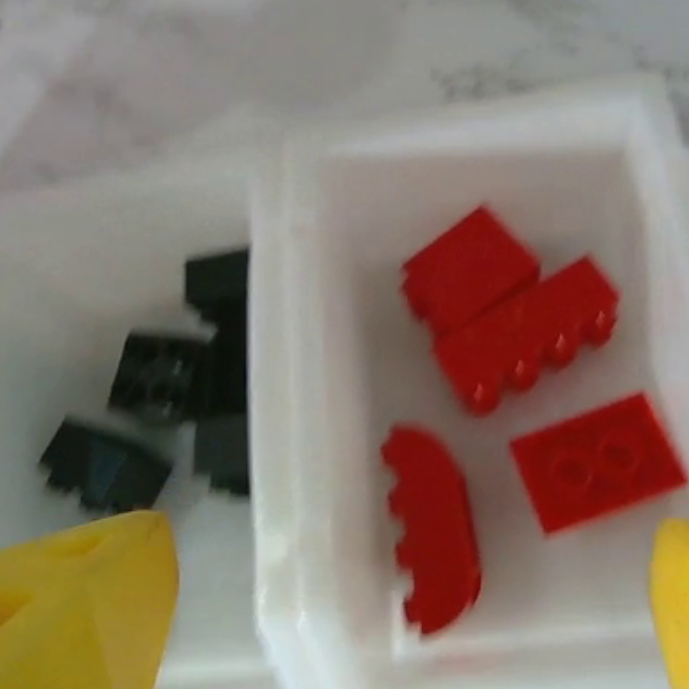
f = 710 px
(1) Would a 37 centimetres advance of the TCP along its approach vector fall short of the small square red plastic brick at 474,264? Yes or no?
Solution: No.
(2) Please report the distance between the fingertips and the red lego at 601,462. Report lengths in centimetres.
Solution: Estimated at 14.5 centimetres.
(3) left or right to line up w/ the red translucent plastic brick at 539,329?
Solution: Right, that's it.
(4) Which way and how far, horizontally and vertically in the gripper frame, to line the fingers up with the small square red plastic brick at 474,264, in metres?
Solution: Shift 0.021 metres to the right and 0.026 metres down.
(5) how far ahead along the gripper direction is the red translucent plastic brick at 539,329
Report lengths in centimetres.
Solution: That'd be 13.8 centimetres.
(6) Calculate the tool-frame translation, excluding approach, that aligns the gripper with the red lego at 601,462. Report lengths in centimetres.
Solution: To center the red lego at 601,462 on the tool axis, the gripper moves 5.9 centimetres to the right and 7.4 centimetres down.
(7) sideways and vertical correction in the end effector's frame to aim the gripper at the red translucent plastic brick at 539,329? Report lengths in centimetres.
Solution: The sideways and vertical offset from the gripper's axis to the red translucent plastic brick at 539,329 is 4.1 centimetres to the right and 4.1 centimetres down.
